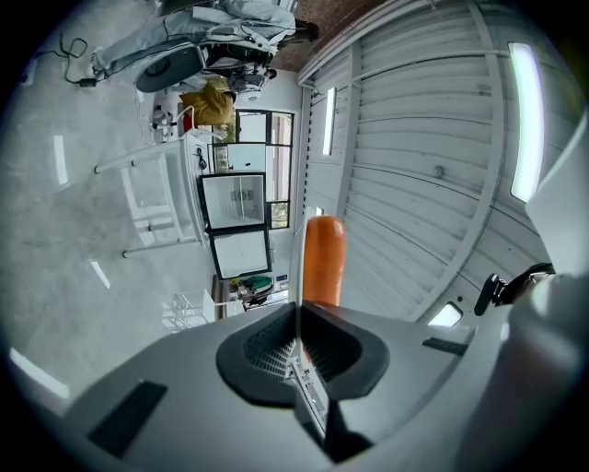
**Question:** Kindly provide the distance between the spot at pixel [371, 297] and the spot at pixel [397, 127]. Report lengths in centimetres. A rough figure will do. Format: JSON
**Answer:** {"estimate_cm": 258}

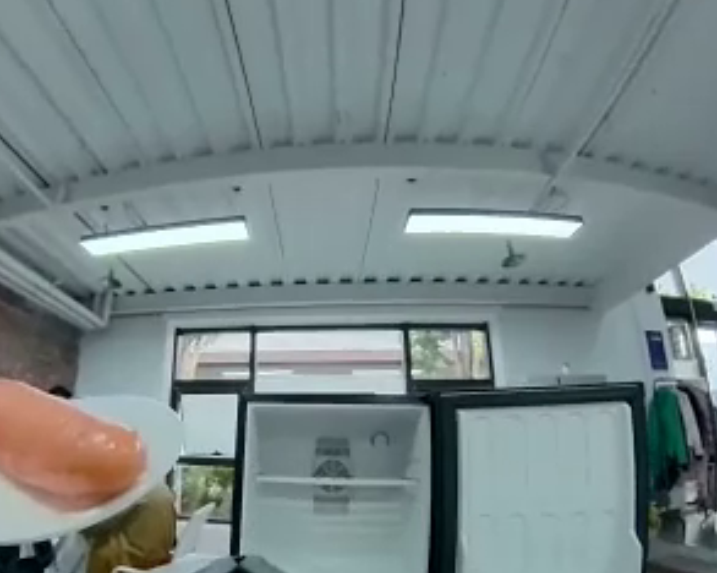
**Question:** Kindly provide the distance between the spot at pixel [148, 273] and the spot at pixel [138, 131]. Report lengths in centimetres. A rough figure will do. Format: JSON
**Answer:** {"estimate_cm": 184}

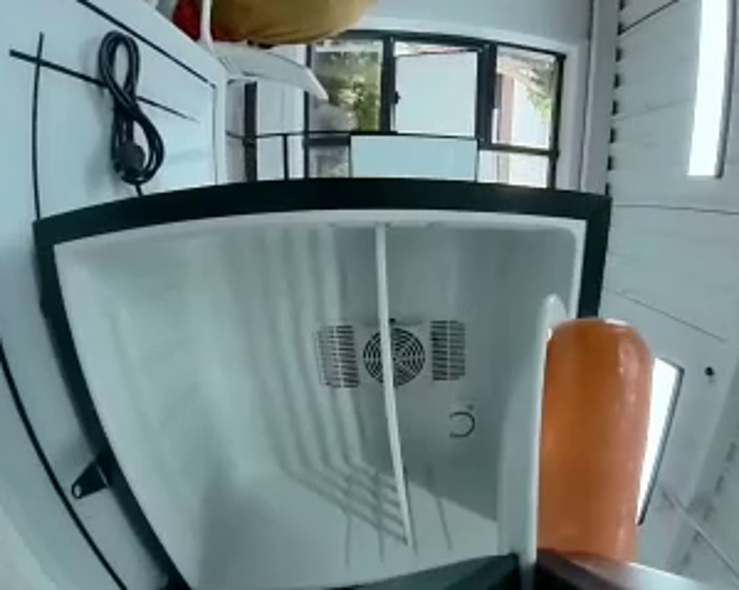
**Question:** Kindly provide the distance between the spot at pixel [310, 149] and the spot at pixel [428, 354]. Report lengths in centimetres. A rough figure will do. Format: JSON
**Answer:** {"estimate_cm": 299}

